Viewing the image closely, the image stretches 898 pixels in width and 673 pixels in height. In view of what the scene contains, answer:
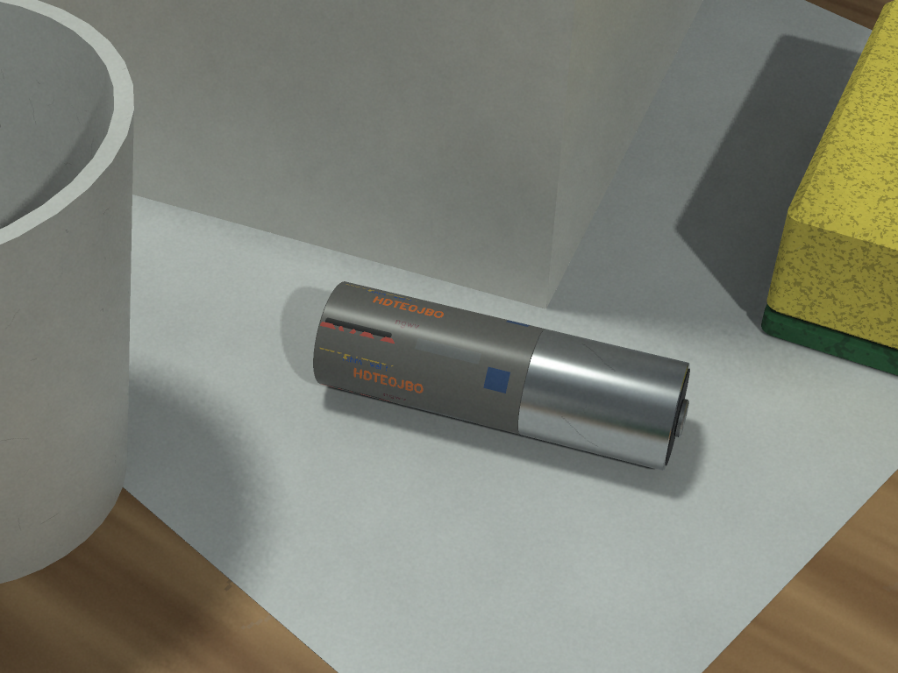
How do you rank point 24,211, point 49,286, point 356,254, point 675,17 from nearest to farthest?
point 49,286
point 24,211
point 356,254
point 675,17

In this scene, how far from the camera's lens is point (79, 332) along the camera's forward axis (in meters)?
0.227

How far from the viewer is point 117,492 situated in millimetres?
272

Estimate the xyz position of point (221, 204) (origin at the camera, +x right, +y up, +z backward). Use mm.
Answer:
(-51, 30, -329)

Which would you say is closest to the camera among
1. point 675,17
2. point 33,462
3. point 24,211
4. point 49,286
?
point 49,286

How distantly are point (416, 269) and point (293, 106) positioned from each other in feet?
0.147

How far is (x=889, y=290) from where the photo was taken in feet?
0.943

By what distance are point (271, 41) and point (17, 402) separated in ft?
0.334

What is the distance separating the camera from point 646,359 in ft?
0.898

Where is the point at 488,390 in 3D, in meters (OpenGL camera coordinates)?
(0.007, -0.010, -0.275)

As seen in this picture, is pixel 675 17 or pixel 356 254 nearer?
pixel 356 254

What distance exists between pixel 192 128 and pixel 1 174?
61mm

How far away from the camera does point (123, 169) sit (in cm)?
22.1

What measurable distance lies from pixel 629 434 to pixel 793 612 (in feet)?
0.140

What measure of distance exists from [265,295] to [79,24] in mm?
88

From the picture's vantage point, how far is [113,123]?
220 millimetres

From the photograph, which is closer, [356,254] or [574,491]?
[574,491]

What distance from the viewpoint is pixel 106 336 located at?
237 mm

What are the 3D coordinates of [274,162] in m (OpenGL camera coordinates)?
(-0.037, 0.037, -0.315)

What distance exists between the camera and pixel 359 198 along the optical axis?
31.2 cm

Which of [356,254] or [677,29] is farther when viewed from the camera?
[677,29]

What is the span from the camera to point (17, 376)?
22.1cm

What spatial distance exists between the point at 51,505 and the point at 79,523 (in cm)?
1.2
